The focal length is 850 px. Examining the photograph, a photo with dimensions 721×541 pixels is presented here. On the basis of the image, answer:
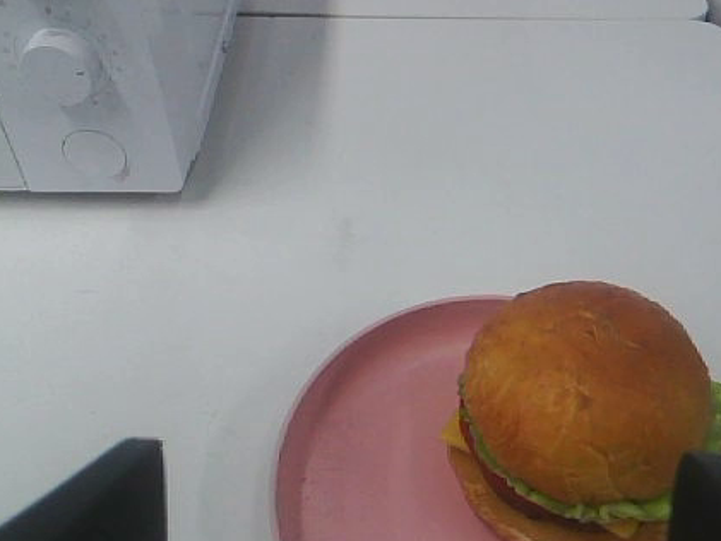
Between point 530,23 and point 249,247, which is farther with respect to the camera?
point 530,23

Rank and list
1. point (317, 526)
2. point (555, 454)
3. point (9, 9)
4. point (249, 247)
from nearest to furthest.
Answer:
point (555, 454) < point (317, 526) < point (9, 9) < point (249, 247)

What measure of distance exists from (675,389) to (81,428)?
0.28 metres

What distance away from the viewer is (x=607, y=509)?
322 mm

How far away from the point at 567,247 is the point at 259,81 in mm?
275

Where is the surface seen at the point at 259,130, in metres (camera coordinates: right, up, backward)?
(-0.070, 0.097, -0.607)

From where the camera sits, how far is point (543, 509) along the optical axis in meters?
0.34

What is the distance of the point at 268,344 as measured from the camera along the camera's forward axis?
469 mm

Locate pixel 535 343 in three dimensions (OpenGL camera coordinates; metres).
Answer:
(0.068, -0.029, -0.331)

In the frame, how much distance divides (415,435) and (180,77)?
260 mm

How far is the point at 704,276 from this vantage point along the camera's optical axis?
19.47 inches

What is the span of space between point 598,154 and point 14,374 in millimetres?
385

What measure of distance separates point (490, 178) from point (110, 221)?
242mm

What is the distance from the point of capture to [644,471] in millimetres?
314

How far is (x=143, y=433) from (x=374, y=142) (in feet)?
0.86

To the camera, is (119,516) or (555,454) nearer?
(119,516)

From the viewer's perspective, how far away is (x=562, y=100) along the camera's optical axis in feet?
2.06

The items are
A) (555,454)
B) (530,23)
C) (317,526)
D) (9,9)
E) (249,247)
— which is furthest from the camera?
(530,23)

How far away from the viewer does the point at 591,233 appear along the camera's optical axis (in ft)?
1.72

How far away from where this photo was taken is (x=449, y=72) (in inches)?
25.78

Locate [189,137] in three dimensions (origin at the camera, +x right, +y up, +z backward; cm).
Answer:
(-10.6, 8.2, -54.5)

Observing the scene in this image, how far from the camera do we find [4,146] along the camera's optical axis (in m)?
0.52

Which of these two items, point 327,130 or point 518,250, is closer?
point 518,250
